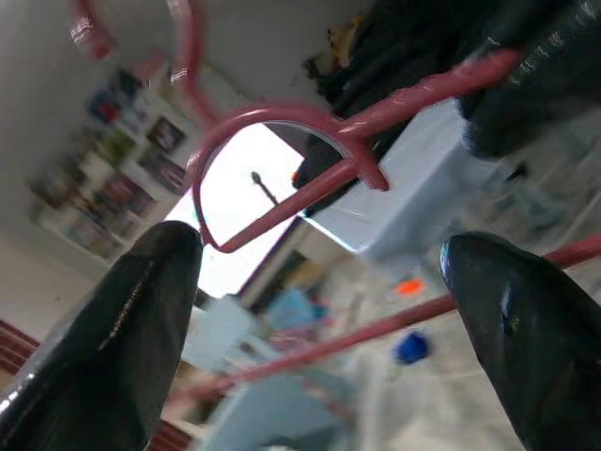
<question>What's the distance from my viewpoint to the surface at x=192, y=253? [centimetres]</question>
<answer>Close to 9.0 centimetres.</answer>
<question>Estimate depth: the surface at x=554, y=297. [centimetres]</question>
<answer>It's 6.3 centimetres away.</answer>
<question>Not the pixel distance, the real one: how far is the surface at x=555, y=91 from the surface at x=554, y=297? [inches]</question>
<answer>Around 1.7 inches, point to point.</answer>
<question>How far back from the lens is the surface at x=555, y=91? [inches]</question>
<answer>Roughly 3.1 inches from the viewpoint.</answer>
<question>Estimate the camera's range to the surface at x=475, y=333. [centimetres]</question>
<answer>It's about 8.4 centimetres away.</answer>
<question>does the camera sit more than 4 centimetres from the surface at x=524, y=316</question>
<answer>Yes.</answer>
